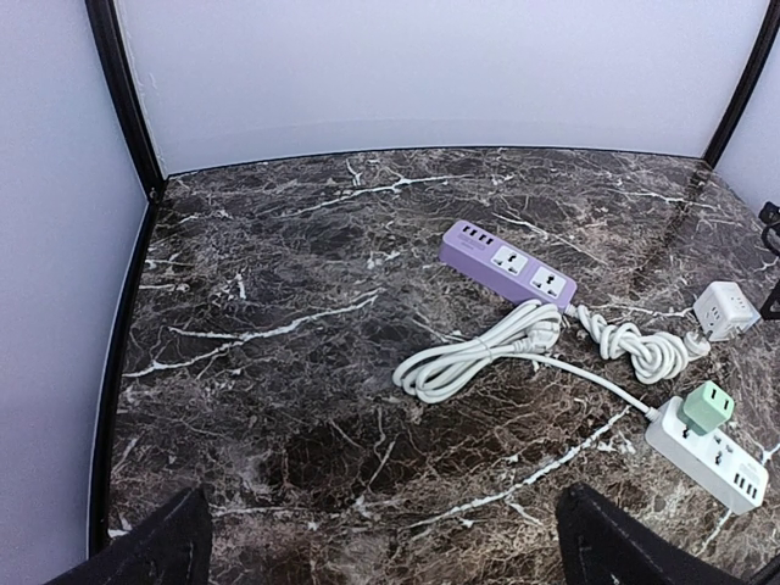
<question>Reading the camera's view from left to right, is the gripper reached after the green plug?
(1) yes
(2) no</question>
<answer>2</answer>
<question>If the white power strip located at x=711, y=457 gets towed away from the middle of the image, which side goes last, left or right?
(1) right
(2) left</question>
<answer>2</answer>
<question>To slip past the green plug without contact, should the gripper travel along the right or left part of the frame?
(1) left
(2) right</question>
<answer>1</answer>
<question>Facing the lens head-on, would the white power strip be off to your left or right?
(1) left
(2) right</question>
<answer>1</answer>
